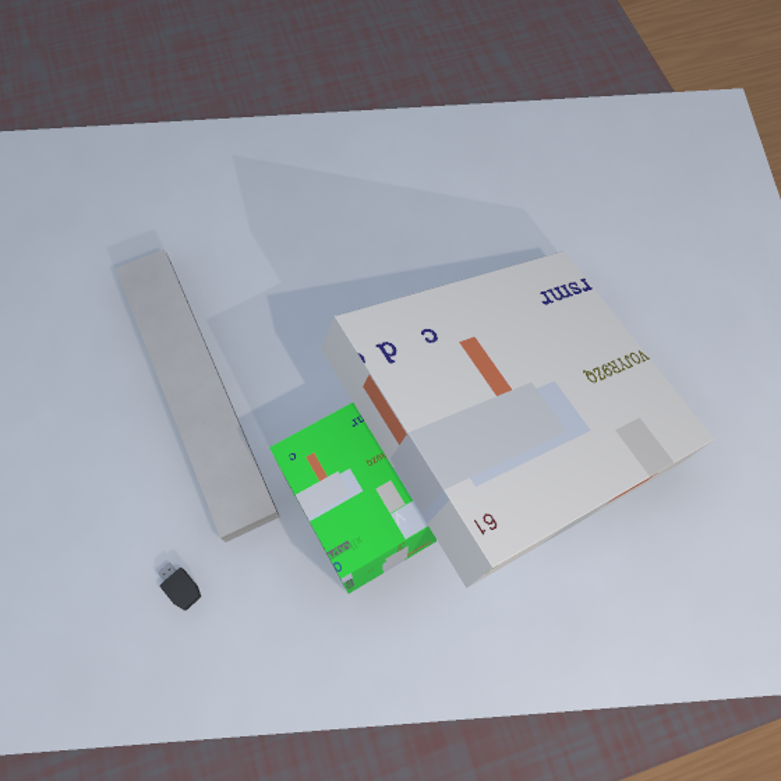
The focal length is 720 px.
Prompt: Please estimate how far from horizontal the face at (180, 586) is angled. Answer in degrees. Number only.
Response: 1

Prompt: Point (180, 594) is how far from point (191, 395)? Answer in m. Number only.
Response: 0.114

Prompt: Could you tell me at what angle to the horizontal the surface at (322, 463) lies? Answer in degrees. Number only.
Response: 0

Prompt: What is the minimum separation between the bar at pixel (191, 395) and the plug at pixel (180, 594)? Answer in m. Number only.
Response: 0.026

